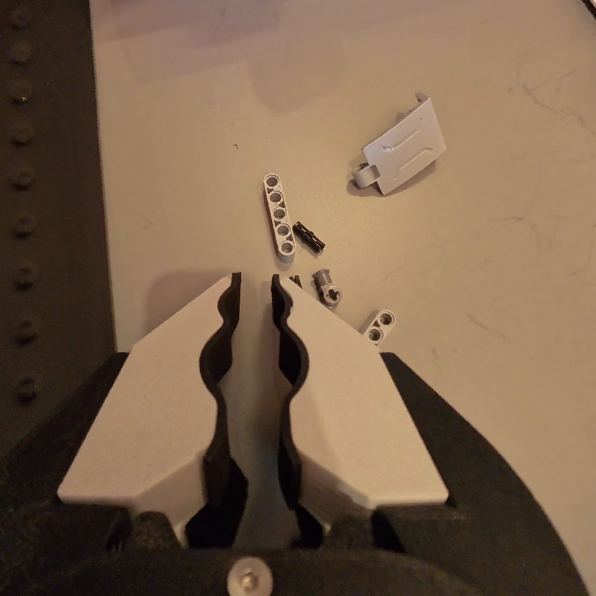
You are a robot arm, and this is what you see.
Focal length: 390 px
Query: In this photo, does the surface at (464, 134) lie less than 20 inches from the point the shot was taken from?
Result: Yes.
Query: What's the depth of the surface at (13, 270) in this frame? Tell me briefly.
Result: 5.4 inches.
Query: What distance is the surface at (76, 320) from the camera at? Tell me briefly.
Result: Depth: 5.4 inches.
